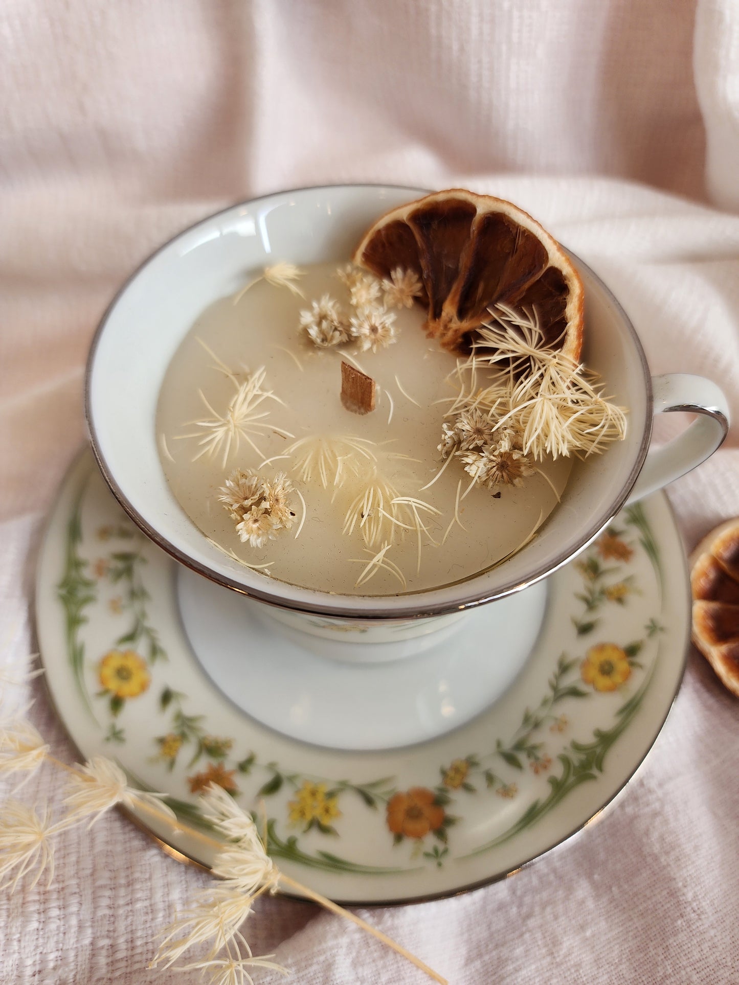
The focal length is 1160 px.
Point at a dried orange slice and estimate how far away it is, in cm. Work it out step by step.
Position in the image: (478, 265)
Edge pixels: (376, 224), (580, 306)
Span in the image = √((580 − 376)² + (306 − 224)²) = 220 px
Real span ≈ 4.3 cm
Depth = focal length × real span ÷ span in the image = 1160 × 4.3 ÷ 220 = 22.7 cm
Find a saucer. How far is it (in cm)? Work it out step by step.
Position in the image: (372, 788)
Edge pixels: (46, 680), (657, 729)
Span in the image = √((657 − 46)² + (729 − 680)²) = 613 px
Real span ≈ 11.9 cm
Depth = focal length × real span ÷ span in the image = 1160 × 11.9 ÷ 613 = 22.5 cm
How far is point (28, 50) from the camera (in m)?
0.277
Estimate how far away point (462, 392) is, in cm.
22.2
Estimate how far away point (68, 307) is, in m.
0.306
